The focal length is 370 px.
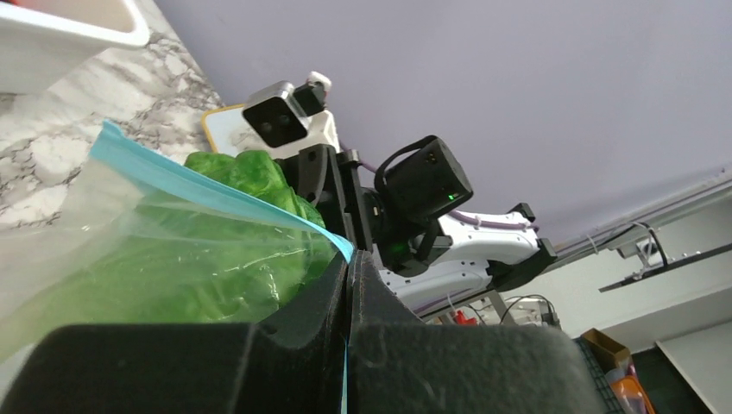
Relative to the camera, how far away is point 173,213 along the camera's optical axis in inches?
5.30

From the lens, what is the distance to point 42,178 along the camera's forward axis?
14.85 inches

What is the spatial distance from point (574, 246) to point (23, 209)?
2.917 feet

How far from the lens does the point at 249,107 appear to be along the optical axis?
284mm

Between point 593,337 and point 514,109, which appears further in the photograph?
point 593,337

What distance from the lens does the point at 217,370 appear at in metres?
0.03

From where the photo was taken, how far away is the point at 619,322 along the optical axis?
8.716ft

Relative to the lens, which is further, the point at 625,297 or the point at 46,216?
the point at 625,297

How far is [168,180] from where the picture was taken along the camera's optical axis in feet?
0.44

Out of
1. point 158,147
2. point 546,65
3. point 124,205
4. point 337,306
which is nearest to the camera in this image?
point 337,306

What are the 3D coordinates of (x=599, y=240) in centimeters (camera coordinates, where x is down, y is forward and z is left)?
(5.9, 77.1, -47.8)

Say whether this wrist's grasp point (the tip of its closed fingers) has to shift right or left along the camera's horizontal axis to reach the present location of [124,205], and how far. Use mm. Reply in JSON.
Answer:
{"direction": "left", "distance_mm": 82}

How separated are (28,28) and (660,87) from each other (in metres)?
0.89

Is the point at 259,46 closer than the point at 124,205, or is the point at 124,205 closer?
the point at 124,205

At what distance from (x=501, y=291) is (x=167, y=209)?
54.1cm

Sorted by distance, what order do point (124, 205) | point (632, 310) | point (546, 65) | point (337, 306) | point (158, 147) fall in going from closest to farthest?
point (337, 306), point (124, 205), point (158, 147), point (546, 65), point (632, 310)

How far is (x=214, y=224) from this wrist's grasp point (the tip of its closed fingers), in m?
0.05

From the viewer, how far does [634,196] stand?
76.2cm

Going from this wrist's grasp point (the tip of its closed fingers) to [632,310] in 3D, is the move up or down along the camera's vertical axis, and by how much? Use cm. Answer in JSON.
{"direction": "down", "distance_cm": 68.7}

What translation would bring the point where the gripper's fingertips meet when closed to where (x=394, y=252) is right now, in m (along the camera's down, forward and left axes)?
(0.022, 0.226, -0.033)

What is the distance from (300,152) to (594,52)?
658 mm

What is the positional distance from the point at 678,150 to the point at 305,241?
0.86 m

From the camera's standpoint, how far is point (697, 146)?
27.96 inches

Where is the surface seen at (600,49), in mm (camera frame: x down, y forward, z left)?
(-294, 669, -418)

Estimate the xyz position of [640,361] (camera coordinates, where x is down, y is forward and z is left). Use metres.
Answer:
(1.106, 2.724, -1.994)

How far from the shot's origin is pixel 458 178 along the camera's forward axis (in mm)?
306

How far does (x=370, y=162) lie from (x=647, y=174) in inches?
22.02
